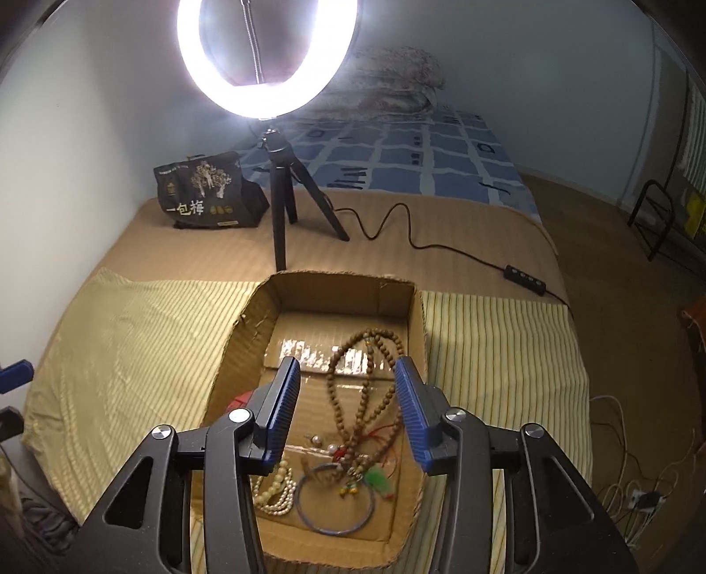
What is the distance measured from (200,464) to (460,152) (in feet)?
2.836

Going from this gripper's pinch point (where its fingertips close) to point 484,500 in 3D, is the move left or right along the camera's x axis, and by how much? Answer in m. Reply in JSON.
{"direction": "right", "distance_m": 0.030}

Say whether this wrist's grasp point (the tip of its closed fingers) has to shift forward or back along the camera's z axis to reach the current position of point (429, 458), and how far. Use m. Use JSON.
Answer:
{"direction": "back", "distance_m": 0.064}

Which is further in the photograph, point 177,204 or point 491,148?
point 491,148

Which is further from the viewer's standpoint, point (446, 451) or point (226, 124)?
point (226, 124)

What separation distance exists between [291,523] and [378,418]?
0.437 feet

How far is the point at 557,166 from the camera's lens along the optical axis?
1.141 metres

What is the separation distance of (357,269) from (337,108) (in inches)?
33.54

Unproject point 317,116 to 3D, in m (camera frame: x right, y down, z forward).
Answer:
(-0.123, -0.707, 0.917)

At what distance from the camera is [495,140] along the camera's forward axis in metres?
0.782

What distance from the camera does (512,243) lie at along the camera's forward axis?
390mm

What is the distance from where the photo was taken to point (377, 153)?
0.678 metres

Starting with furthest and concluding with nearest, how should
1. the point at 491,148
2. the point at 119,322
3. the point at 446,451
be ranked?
the point at 491,148
the point at 119,322
the point at 446,451

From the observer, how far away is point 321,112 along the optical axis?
903 mm

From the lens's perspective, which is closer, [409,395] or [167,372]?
[409,395]

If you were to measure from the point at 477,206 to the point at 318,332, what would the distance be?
38.5 centimetres

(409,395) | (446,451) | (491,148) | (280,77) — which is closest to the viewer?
(446,451)

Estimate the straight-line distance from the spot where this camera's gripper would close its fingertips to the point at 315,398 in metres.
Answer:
0.148

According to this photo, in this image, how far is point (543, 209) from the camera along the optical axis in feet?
3.350

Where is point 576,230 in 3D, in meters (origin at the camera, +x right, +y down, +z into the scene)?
(1.085, -0.298, 0.919)

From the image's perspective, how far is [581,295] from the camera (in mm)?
698

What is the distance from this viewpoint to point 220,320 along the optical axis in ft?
1.094

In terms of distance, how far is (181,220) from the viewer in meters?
0.477

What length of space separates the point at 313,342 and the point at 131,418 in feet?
0.892

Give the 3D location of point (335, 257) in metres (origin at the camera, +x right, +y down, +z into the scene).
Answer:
(-0.018, -0.053, 0.399)

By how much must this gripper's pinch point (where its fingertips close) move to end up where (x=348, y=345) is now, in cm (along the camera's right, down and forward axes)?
(0.0, 1.9, 15.7)

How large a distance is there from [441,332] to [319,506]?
22.4 centimetres
